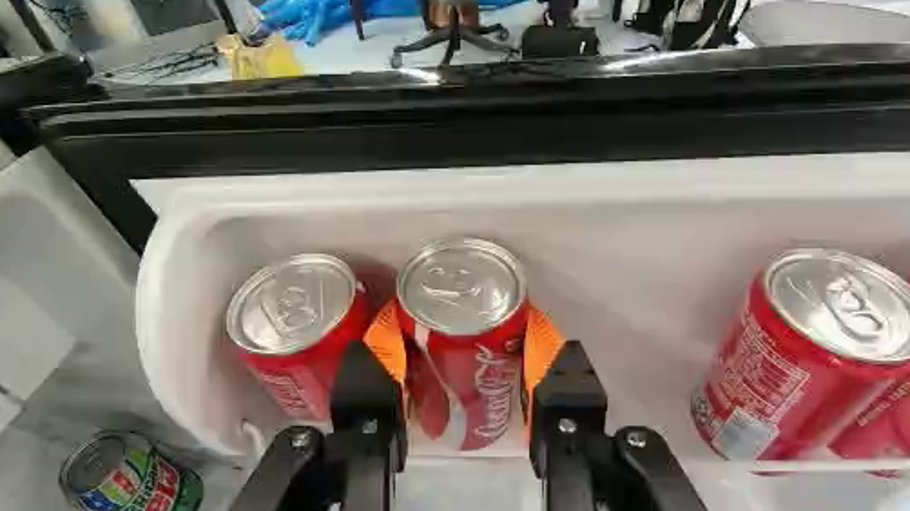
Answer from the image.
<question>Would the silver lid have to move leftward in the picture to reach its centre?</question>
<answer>Yes.</answer>
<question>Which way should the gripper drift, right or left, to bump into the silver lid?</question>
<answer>Right.</answer>
